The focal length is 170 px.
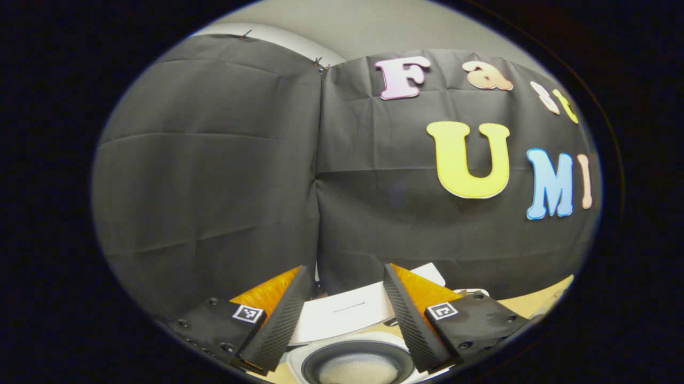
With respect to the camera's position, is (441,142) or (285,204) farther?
(285,204)

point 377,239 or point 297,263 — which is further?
point 297,263

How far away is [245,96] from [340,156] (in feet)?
1.851

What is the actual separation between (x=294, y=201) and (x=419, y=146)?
2.029ft

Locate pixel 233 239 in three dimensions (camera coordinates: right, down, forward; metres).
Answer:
(-0.443, 0.207, 0.555)

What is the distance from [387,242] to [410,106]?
67.1cm

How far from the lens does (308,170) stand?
33.31 inches

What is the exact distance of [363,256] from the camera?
716 mm

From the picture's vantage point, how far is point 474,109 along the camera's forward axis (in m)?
0.445

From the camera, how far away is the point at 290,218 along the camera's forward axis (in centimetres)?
76.6

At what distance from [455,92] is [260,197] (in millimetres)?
992

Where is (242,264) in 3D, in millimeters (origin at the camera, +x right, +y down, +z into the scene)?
(-429, 341, 573)

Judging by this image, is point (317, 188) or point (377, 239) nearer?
point (377, 239)

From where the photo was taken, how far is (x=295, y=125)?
76.7 cm

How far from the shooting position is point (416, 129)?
60.1cm

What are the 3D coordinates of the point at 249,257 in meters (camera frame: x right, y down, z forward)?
(-0.403, 0.309, 0.602)

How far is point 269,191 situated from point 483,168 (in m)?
0.864

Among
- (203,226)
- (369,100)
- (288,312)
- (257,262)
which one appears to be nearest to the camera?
(288,312)

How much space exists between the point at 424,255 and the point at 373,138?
1.958 feet

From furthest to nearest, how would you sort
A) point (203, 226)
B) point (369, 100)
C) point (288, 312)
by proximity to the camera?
point (369, 100), point (203, 226), point (288, 312)

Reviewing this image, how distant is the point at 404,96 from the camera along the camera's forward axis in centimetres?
62.5

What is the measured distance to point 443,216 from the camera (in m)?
0.546

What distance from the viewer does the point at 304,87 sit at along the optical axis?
779 millimetres
